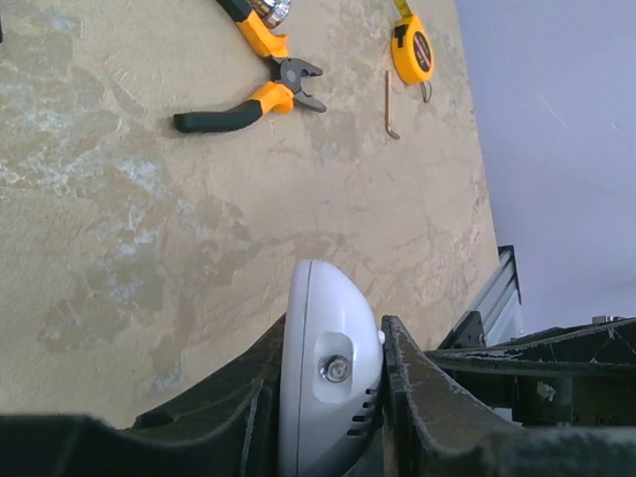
Checking: how far is the spot at pixel (437,22) from my camera right now (cm)?
Approx. 58.1 cm
Which is nearer in depth, the spot at pixel (515,88) or the spot at pixel (202,105)?
The spot at pixel (202,105)
The spot at pixel (449,27) is how far from the camera (cm)?
Approx. 61.5 cm
The spot at pixel (296,317) or the spot at pixel (569,149), farther from camera?
The spot at pixel (569,149)
What depth does the camera see the spot at pixel (331,191) at (cm)?
Approx. 37.8 cm
